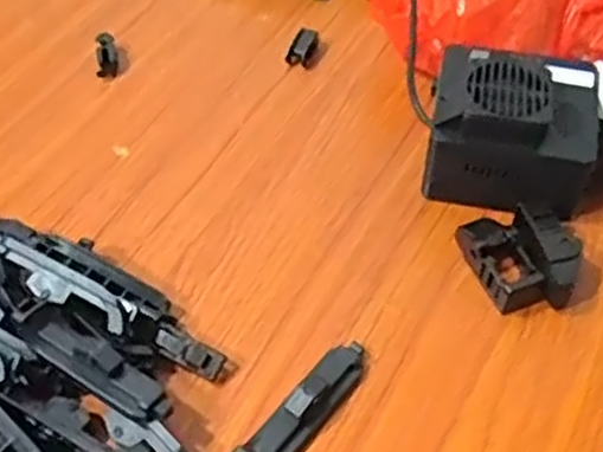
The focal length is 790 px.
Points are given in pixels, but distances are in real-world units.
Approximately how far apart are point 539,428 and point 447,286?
0.08m

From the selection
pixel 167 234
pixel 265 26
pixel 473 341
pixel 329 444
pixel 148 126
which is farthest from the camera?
pixel 265 26

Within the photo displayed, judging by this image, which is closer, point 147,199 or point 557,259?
point 557,259

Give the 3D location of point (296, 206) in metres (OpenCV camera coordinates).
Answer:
(-0.002, -0.010, 0.402)

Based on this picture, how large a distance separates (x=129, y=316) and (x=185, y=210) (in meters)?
0.08

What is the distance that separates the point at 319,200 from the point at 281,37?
127 mm

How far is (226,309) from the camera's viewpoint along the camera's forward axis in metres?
0.36

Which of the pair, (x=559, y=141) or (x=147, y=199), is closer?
(x=559, y=141)

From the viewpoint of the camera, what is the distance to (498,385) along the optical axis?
0.34 metres

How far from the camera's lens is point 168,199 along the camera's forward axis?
0.40 m

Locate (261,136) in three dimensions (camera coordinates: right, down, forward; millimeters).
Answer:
(-22, -49, 431)

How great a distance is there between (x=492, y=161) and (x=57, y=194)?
217 mm

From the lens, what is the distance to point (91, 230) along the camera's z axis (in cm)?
39.3

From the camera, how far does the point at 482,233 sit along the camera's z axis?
0.37 meters

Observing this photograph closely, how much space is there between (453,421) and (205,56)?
0.26 metres

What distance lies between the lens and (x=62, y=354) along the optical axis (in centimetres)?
31.9

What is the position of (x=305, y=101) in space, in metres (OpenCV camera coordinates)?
(0.002, -0.070, 0.447)

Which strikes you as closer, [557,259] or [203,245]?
[557,259]

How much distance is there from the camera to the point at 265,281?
14.68 inches

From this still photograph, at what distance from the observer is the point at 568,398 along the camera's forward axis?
0.33m

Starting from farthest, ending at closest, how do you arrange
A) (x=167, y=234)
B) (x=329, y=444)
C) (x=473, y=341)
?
(x=167, y=234) > (x=473, y=341) > (x=329, y=444)

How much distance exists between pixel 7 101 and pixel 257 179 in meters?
0.15

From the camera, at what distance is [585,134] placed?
364 mm
